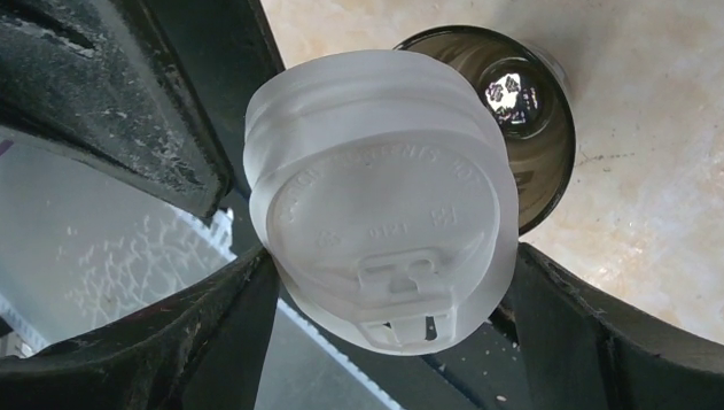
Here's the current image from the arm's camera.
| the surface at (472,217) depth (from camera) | 0.120 metres |
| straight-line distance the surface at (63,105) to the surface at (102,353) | 0.051 metres |
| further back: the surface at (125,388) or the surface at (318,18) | the surface at (318,18) |
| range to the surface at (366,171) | 0.111 metres |
